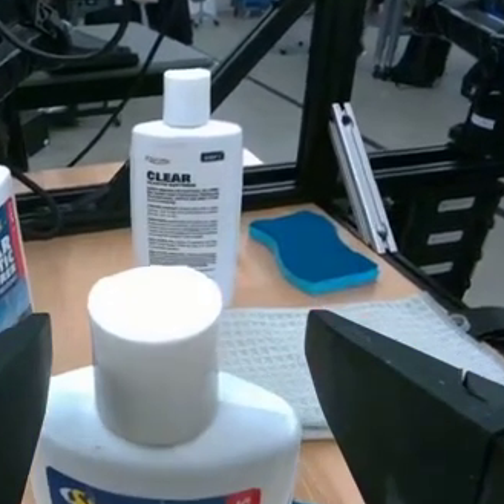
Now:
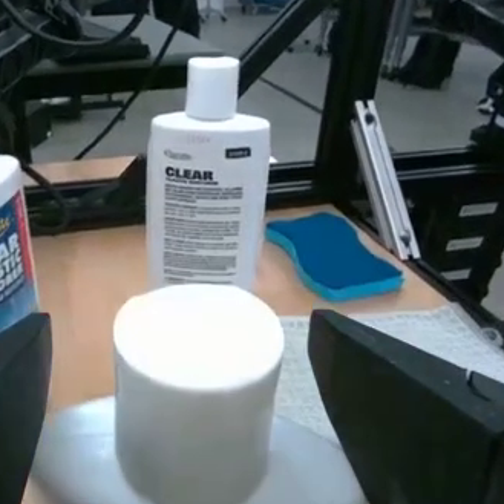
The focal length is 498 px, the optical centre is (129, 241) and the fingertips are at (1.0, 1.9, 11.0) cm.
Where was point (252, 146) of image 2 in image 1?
[225, 150]
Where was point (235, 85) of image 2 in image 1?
[207, 94]
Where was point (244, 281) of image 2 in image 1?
[223, 275]
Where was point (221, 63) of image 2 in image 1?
[194, 75]
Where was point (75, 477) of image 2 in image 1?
[62, 426]
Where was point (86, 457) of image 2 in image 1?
[71, 410]
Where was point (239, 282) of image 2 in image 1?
[218, 277]
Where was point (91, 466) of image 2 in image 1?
[75, 416]
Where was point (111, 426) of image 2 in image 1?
[91, 385]
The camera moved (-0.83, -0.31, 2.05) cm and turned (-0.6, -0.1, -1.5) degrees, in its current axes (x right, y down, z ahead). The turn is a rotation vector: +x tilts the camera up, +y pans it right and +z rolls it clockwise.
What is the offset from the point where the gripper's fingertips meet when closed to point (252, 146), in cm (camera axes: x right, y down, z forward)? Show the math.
In image 1: (225, 150)
Lens distortion: small
With the camera's turn undone = (225, 150) rotated by (0.6, 0.1, 1.5) degrees = (229, 147)
Parallax in x = 229 - 252 = -23 px
Pixels from centre = 229 - 129 = 100 px
Depth = (focal length × move right - pixels from centre × move ahead) / parallax = (498 × (-0.83) - 100 × 2.05) / (-23) = (-413.34 - 205) / (-23) = -618.34 / (-23) = 26.9 cm
Right of the camera = (x - centre x) × depth / focal length = (252 - 129) × 26.9 / 498 = 6.6 cm
Down from the camera = (y - centre y) × depth / focal length = (146 - 241) × 26.9 / 498 = -5.1 cm
Offset = (right, down, depth) - fingertips = (6.6, -5.1, 26.9) - (1.0, 1.9, 11.0) = (5.6, -7.0, 15.9) cm
Between the fingers? no
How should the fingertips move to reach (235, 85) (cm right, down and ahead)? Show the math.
In image 1: (207, 94)
Lens distortion: small
With the camera's turn undone = (207, 94) rotated by (0.6, 0.1, 1.5) degrees = (212, 90)
Parallax in x = 212 - 235 = -23 px
Pixels from centre = 212 - 129 = 83 px
Depth = (focal length × move right - pixels from centre × move ahead) / parallax = (498 × (-0.83) - 83 × 2.05) / (-23) = (-413.34 - 170.15) / (-23) = -583.49 / (-23) = 25.4 cm
Right of the camera = (x - centre x) × depth / focal length = (235 - 129) × 25.4 / 498 = 5.4 cm
Down from the camera = (y - centre y) × depth / focal length = (85 - 241) × 25.4 / 498 = -8.0 cm
Offset = (right, down, depth) - fingertips = (5.4, -8.0, 25.4) - (1.0, 1.9, 11.0) = (4.4, -9.9, 14.4) cm
Between the fingers? no
